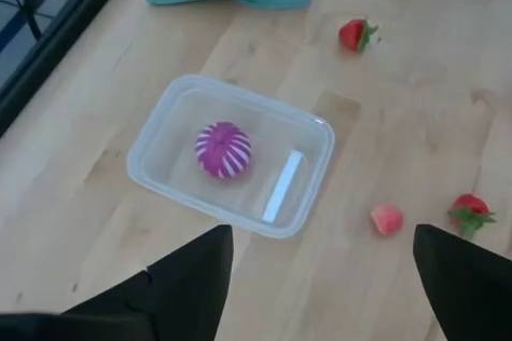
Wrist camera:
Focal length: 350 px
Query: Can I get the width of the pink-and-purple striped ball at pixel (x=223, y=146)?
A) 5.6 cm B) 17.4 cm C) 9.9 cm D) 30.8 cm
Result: A
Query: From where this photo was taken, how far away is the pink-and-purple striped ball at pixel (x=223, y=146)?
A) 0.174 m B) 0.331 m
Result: B
